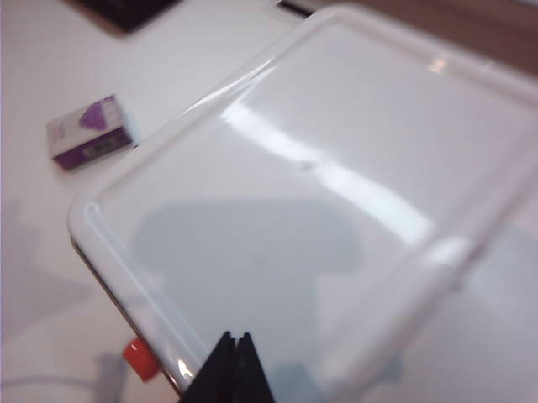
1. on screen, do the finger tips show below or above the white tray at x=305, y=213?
Below.
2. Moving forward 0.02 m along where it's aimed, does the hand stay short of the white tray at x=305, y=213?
Yes.
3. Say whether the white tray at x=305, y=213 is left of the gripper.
No.
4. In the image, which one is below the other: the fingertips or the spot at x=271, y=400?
The spot at x=271, y=400.
